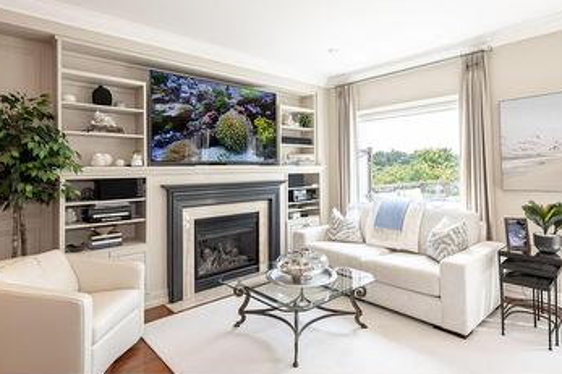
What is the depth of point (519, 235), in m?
2.898
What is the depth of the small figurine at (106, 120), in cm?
307.6
